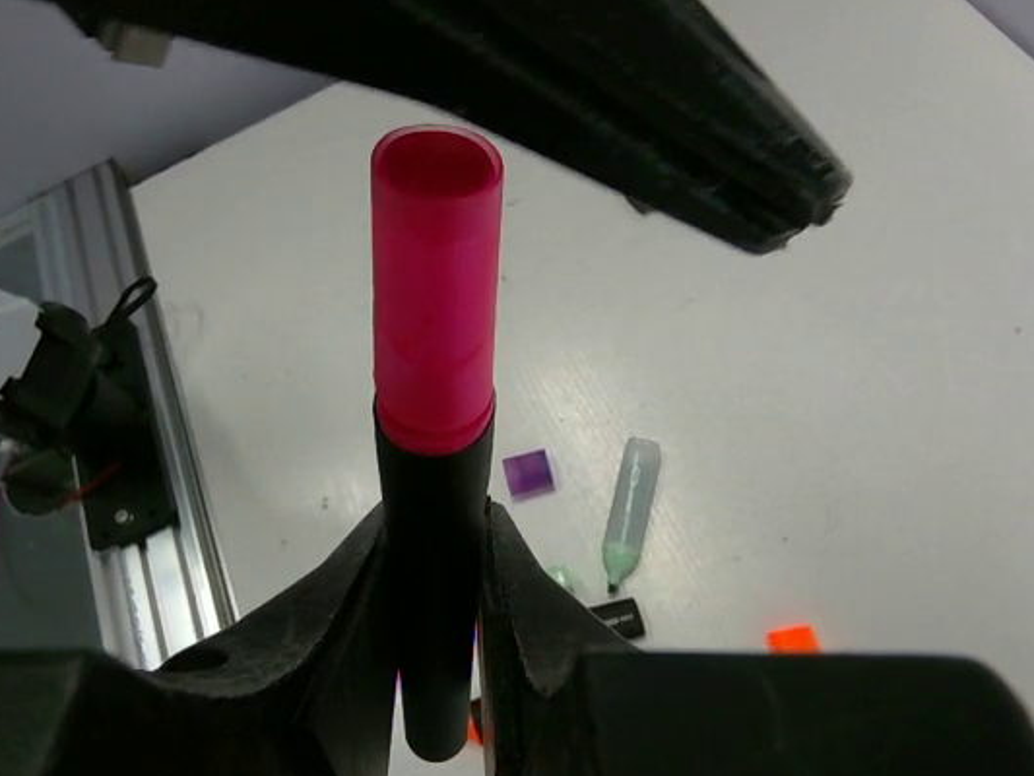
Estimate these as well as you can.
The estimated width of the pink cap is 14 millimeters.
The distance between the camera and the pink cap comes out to 81 millimeters.
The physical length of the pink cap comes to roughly 39 millimeters.
